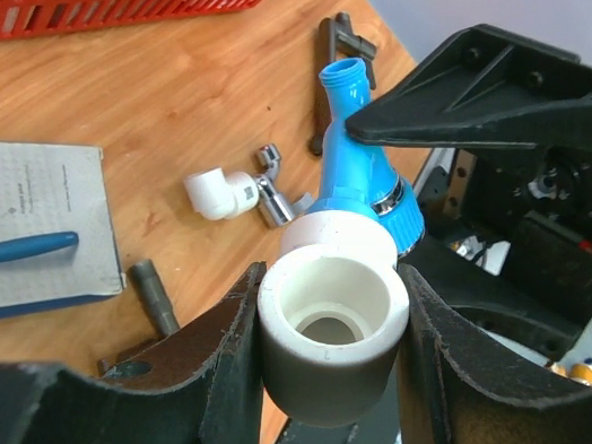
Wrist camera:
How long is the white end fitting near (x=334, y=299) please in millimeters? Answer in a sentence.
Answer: I'd guess 58 millimetres.
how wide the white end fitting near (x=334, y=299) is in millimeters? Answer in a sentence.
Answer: I'd estimate 34 millimetres.
